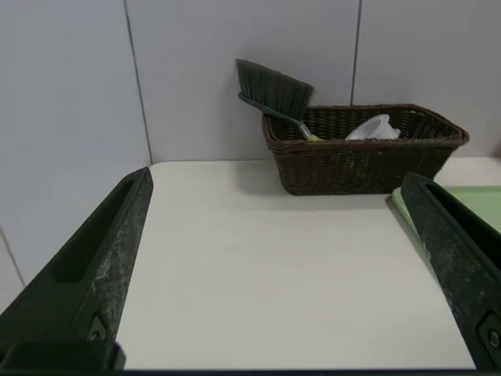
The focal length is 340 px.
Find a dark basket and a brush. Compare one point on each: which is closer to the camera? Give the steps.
Dark basket: pixel (335, 166), depth ≈ 49.8 cm
Brush: pixel (273, 92), depth ≈ 57.0 cm
Compare the depths: 49.8 < 57.0
Answer: dark basket
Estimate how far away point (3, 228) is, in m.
0.313
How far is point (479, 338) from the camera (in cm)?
8.1
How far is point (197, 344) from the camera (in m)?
0.295
